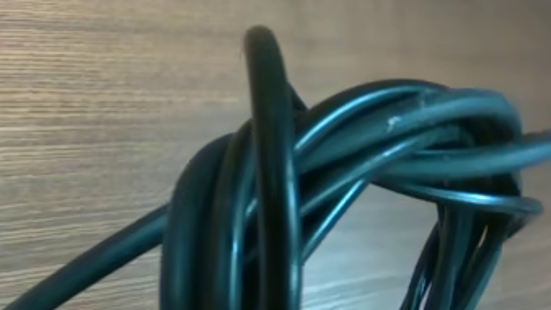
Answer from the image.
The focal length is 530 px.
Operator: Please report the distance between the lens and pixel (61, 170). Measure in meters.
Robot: About 0.270 m.
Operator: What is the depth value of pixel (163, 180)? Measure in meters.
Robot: About 0.302 m.
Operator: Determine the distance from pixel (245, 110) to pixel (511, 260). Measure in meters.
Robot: About 0.257 m.
